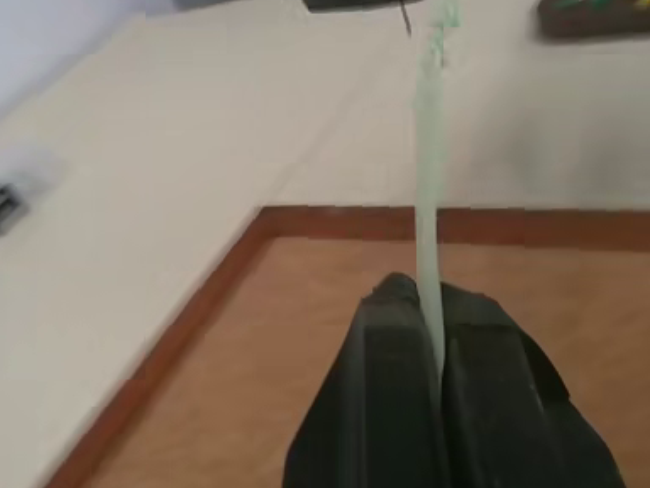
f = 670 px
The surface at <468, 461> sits 0.060 m from the camera.
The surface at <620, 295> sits 0.193 m from the camera.
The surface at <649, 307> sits 0.186 m from the camera.
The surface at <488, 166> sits 0.298 m from the camera.
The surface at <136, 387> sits 0.245 m from the camera.
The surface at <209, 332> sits 0.257 m from the camera.
